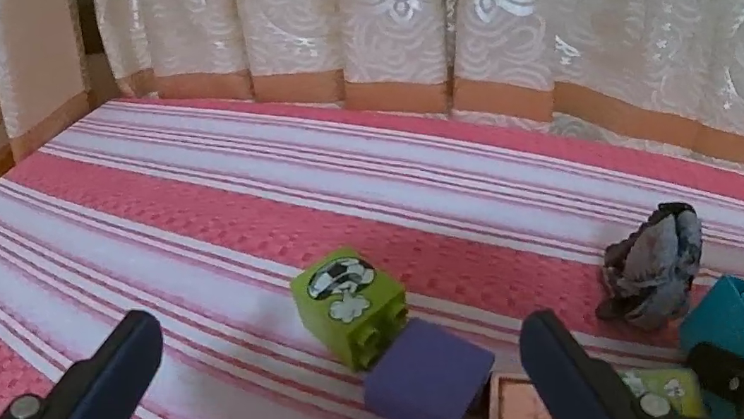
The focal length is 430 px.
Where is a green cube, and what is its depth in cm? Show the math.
Location: (350, 305)
Endpoints: (311, 265), (391, 343)
Size in the image = sqrt((391 - 311)^2 + (343 - 265)^2) = 112 px
True size: about 4.7 cm
Depth = focal length * true size / size in the image = 430 * 4.7 / 112 = 18.0 cm
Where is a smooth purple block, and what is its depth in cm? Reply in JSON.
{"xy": [428, 379], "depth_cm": 14.8}
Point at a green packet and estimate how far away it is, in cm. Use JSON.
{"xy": [679, 385], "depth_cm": 11.9}
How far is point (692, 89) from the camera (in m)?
0.279
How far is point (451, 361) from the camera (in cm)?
15.2
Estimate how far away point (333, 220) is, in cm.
26.3
